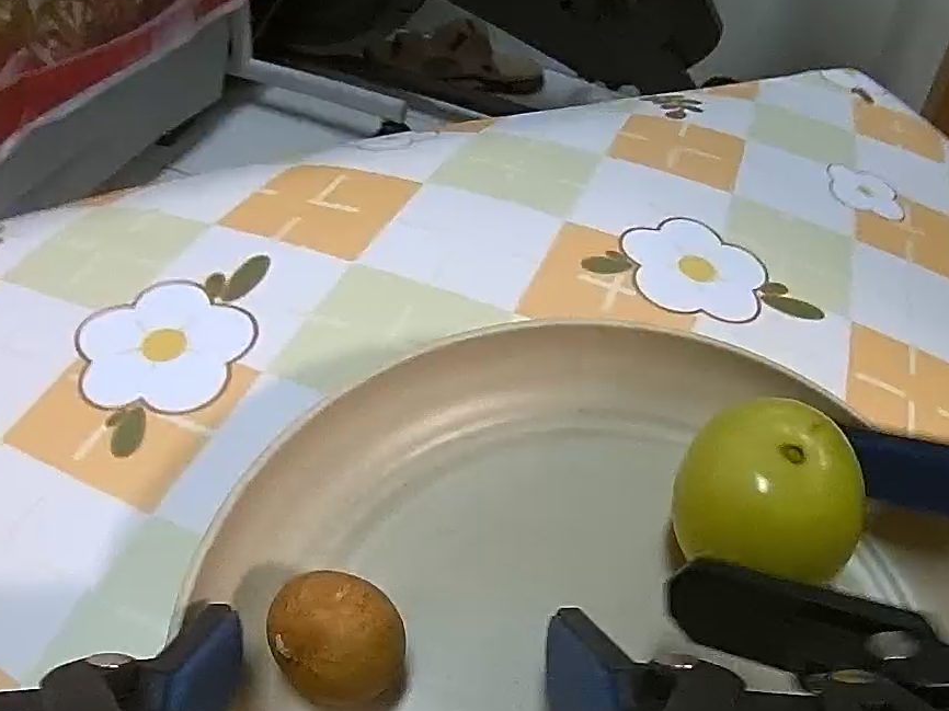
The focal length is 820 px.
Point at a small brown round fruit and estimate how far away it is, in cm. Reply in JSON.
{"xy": [336, 637], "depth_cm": 15.8}
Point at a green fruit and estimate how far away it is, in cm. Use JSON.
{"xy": [768, 488], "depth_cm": 16.3}
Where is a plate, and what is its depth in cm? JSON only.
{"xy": [494, 478], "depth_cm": 20.7}
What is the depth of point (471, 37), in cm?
121.2
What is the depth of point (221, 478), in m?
0.214
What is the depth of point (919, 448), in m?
0.167
